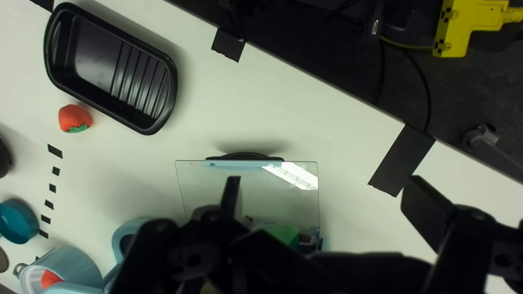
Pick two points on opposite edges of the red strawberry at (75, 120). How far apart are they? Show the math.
Actual size ≈ 5.2 cm
Edge pixels: (75, 105), (75, 132)
Size in the image = 132 − 105 = 27 px
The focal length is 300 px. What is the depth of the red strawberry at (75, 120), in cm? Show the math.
Depth = focal length × actual size / size in the image = 300 × 5.2 / 27 = 57.8 cm
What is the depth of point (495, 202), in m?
0.453
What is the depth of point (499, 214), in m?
0.459
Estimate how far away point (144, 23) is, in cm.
49.9
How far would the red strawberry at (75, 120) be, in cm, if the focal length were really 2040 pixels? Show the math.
Depth = focal length × actual size / size in the image = 2040 × 5.2 / 27 = 392.9 cm
